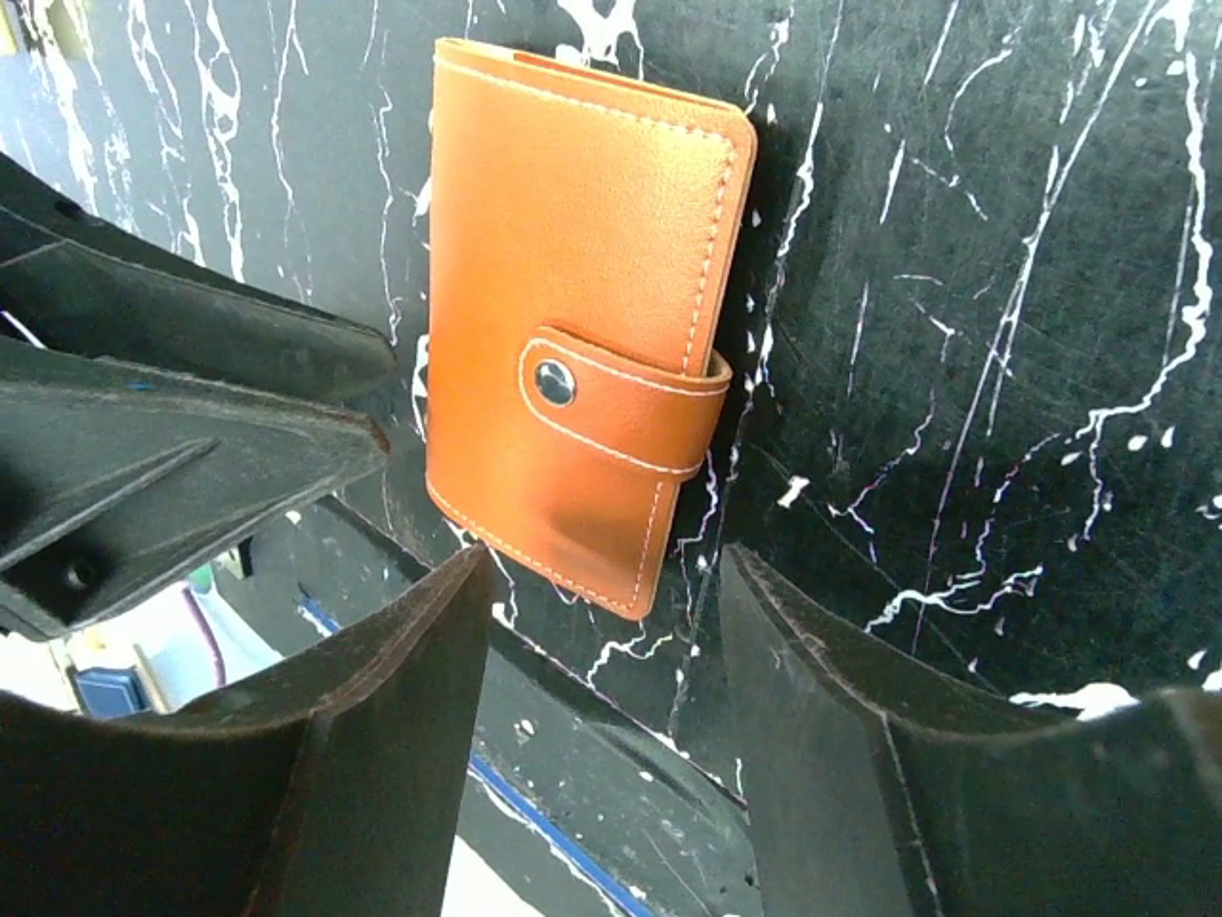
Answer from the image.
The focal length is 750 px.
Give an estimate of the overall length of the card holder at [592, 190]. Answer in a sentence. My estimate is 105 mm.
